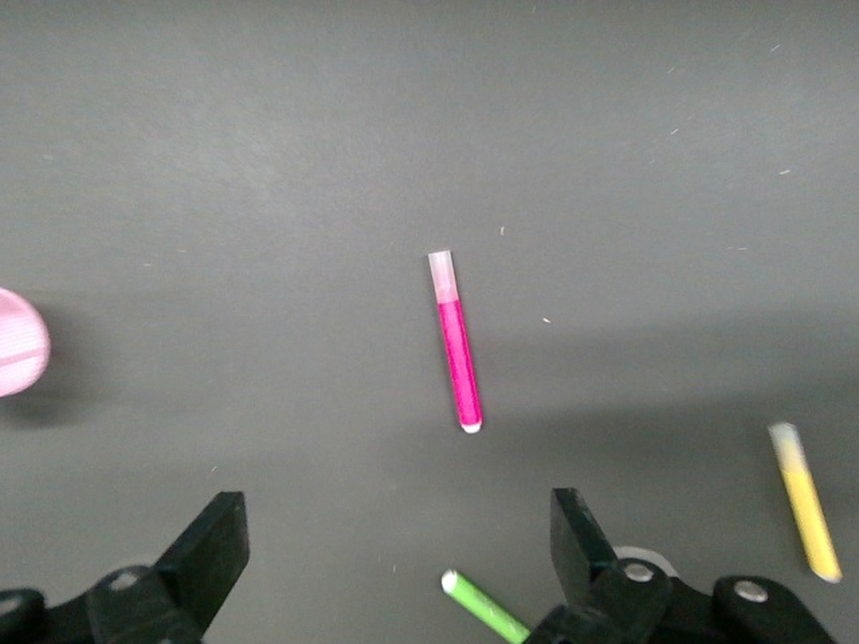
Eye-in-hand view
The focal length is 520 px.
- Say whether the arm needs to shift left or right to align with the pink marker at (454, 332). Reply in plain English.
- Relative to my fingers, the pink marker at (454, 332) is on my right.
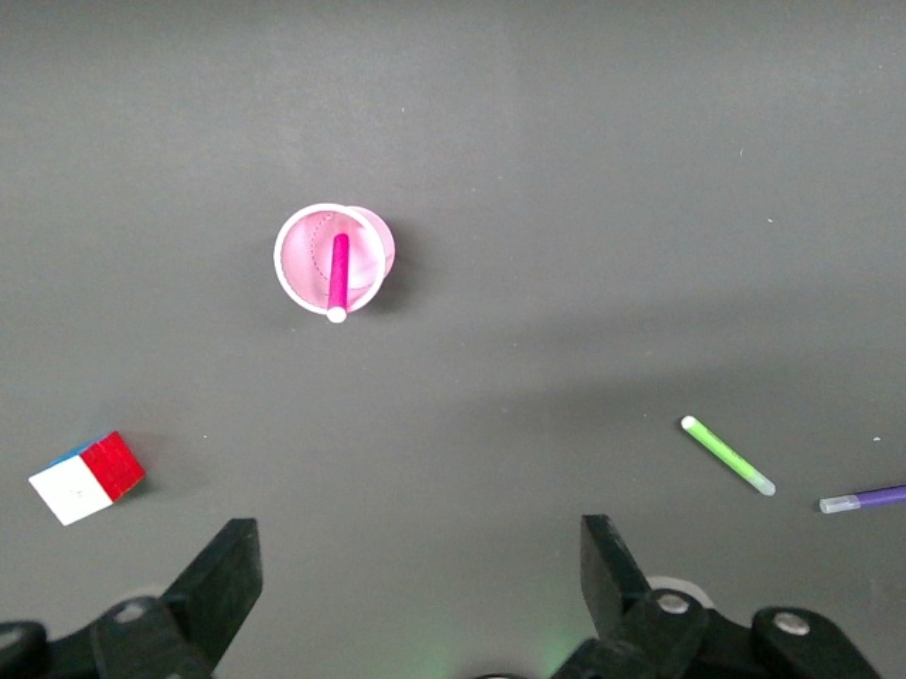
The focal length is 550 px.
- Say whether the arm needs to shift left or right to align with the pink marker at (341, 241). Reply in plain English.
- Relative to my fingers, the pink marker at (341, 241) is on my left.
